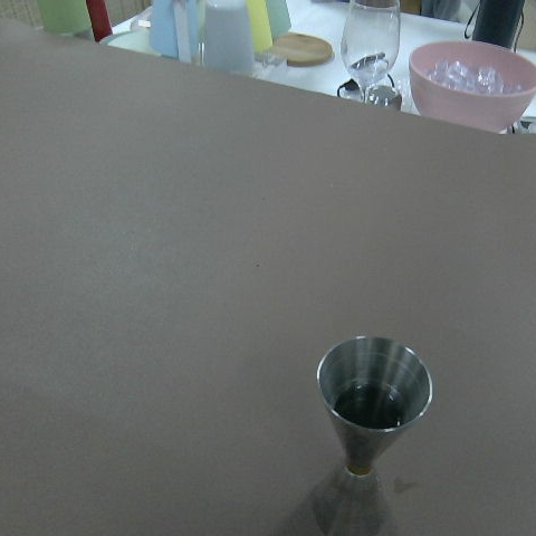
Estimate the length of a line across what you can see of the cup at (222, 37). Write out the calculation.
Physical span: about 6.5 cm
Edges: (204, 37), (251, 37)
Span in the image = 251 - 204 = 47 px
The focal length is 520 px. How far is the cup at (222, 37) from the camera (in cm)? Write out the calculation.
Distance from the camera = focal length * physical span / span in the image = 520 * 6.5 / 47 = 71.9 cm
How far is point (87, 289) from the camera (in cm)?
39.6
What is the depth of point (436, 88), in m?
0.716
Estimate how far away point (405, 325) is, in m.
0.389
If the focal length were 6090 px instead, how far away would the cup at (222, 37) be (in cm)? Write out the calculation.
Distance from the camera = focal length * physical span / span in the image = 6090 * 6.5 / 47 = 842.2 cm
